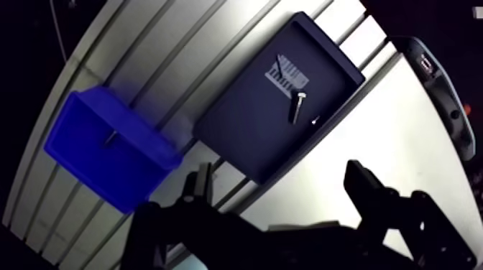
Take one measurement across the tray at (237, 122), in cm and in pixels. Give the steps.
Physical span ≈ 21.0 cm
Edge pixels: (224, 160), (333, 42)
Span in the image = √((333 - 224)² + (160 - 42)²) = 161 px
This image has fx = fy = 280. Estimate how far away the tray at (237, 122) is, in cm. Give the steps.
Distance from the camera = focal length · physical span / span in the image = 280 · 21.0 / 161 = 36.5 cm
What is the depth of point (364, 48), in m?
0.342
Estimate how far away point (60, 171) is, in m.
0.411
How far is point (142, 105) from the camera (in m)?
0.370
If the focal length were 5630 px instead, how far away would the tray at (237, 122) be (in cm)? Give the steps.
Distance from the camera = focal length · physical span / span in the image = 5630 · 21.0 / 161 = 734.3 cm
